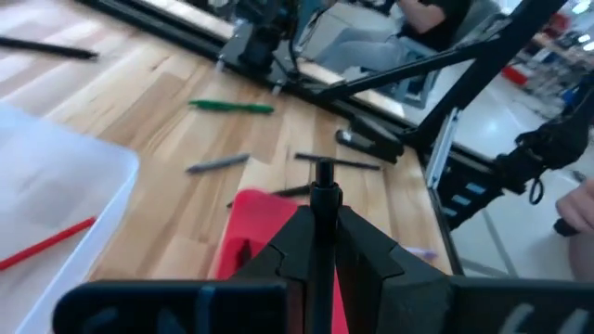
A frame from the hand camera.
The black pen near (323,189) and the red bin near (264,218) sit about 210 millimeters from each other.
In this image, the depth of the point at (371,222) is roughly 432 millimeters.
From the point at (515,152) to the point at (410,132) it is 259 millimeters.
The z-distance from the camera to the black pen near (323,189) is 99 millimeters.
